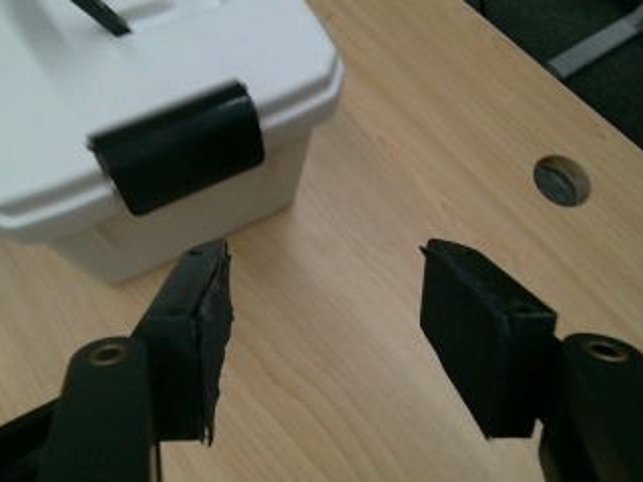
distance from camera to the lid at 17,91? Roughly is fine. -> The depth of the lid at 17,91 is 17 cm.
Need the farther of point 256,412 and the black latch at 177,145 from the camera. -> In this photo, of point 256,412 and the black latch at 177,145, the more distant one is point 256,412.
Point 147,398 vs point 5,420, which is nearer the lens? -> The nearer to the camera, of point 147,398 and point 5,420, is point 147,398.
Which sits in front relative to the camera, point 388,199 or point 272,412? -> Of point 388,199 and point 272,412, the shallower in depth is point 272,412.
Is point 589,250 or point 310,73 the nearer one? -> Of the two, point 589,250 and point 310,73, the one nearest the camera is point 310,73.
Based on this photo, what's the distance between the black latch at 177,145 and the lid at 17,91? Roughly is fine. -> distance from the black latch at 177,145 to the lid at 17,91 is roughly 7 cm
